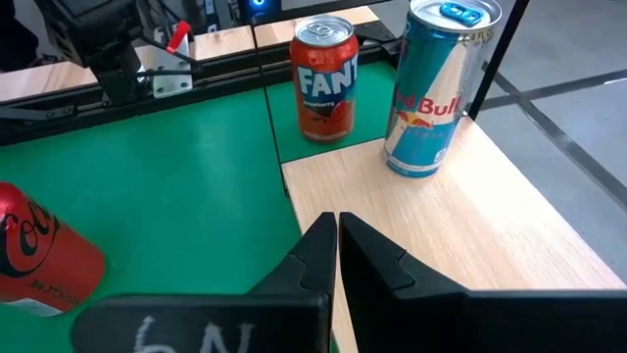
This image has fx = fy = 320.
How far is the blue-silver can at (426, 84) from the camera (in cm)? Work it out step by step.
True span ~ 5.0 cm
Opposite edges: (396, 79), (471, 92)
Span in the image = sqrt((471 - 396)**2 + (92 - 79)**2) = 76 px
Depth = focal length * true span / span in the image = 320 * 5.0 / 76 = 21.1 cm
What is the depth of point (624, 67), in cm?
173.7
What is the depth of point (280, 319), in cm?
3.5
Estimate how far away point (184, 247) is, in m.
0.30
